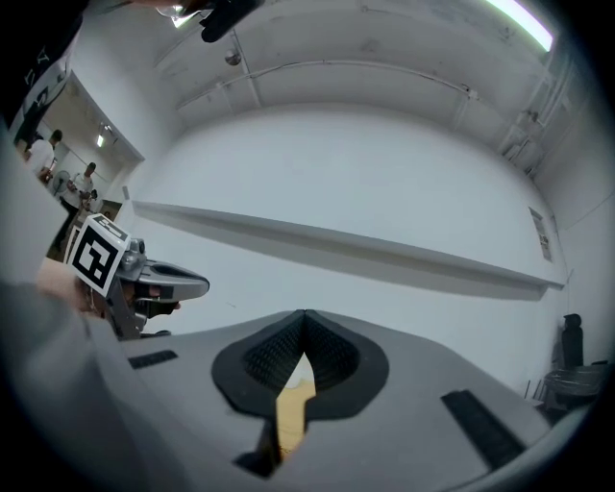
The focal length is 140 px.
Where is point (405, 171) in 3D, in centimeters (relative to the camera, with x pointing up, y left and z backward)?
(42.6, -59.5, -73.8)

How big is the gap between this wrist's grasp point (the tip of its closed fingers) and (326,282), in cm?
64.7

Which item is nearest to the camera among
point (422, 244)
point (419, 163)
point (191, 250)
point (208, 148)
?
point (422, 244)

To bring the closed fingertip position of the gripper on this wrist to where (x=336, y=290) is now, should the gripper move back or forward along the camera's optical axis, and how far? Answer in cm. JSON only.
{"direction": "forward", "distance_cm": 59.7}

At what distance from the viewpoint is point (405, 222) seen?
2.025 ft

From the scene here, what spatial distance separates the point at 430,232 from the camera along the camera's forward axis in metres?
0.58

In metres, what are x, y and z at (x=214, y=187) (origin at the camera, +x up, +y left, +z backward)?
(0.379, 0.659, -0.894)

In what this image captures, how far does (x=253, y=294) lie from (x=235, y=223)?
0.48 metres

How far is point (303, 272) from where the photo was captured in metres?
0.76

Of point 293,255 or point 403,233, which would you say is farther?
point 293,255

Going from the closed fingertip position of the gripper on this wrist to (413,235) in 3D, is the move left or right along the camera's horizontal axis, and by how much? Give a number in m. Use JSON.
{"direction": "right", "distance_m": 0.501}

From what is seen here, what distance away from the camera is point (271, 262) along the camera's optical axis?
2.630ft

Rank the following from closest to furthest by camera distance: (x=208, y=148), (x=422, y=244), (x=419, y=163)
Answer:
(x=422, y=244), (x=419, y=163), (x=208, y=148)

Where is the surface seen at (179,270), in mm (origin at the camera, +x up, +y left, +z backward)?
(-49, 216, -195)

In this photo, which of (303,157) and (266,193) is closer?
(266,193)

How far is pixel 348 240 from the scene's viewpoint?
71.9 centimetres

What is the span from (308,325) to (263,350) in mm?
42

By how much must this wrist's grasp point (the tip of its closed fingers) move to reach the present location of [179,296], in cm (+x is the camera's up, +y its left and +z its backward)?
(-2.0, 16.1, -4.0)

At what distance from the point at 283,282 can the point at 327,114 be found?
4.908 feet

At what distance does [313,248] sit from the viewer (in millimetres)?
803

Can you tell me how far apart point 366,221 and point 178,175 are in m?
1.75

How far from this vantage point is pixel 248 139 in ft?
3.60

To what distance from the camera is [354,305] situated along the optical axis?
66.6cm

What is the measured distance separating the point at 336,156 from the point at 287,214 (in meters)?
0.52

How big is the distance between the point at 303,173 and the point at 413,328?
1047mm

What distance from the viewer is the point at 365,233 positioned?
625 mm
